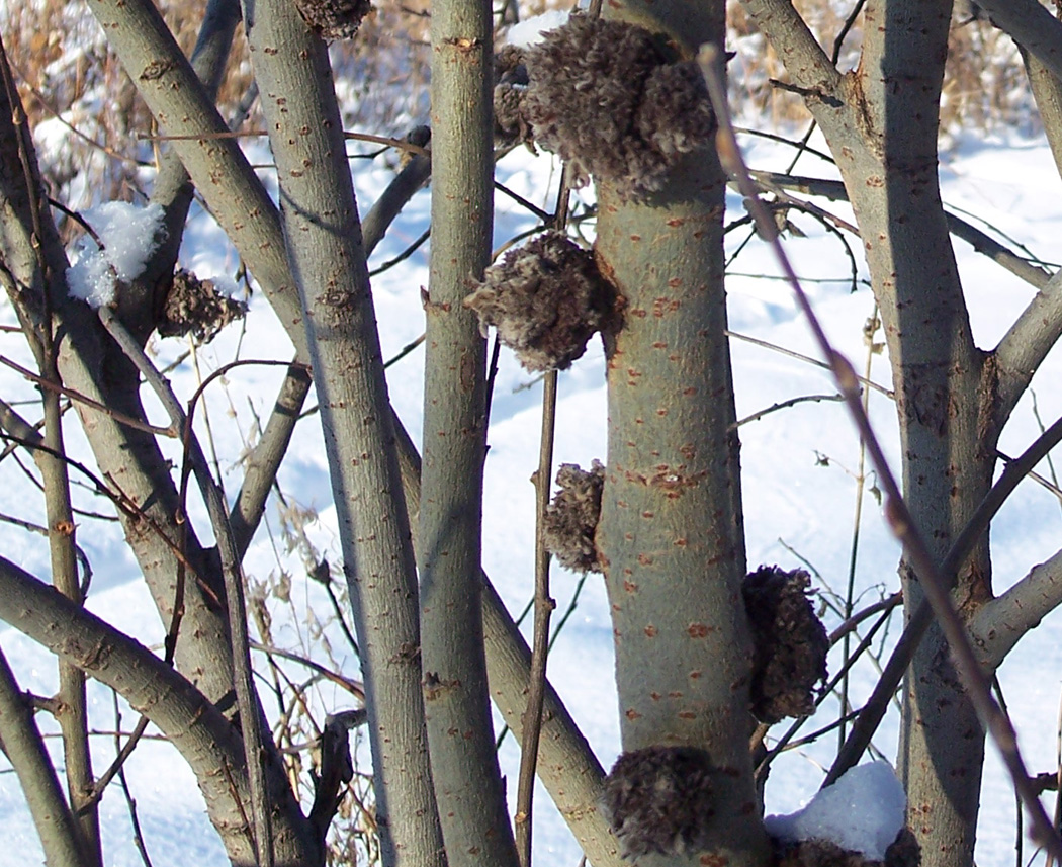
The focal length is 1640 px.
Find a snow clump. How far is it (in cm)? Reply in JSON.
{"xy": [851, 812], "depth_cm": 58.9}
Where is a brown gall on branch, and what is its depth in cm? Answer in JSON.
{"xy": [615, 104], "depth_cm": 51.5}
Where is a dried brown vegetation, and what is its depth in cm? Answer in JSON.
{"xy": [784, 643], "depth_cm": 58.3}
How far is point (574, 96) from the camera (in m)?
0.520
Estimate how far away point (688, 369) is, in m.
0.543
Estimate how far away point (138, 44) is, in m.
0.786
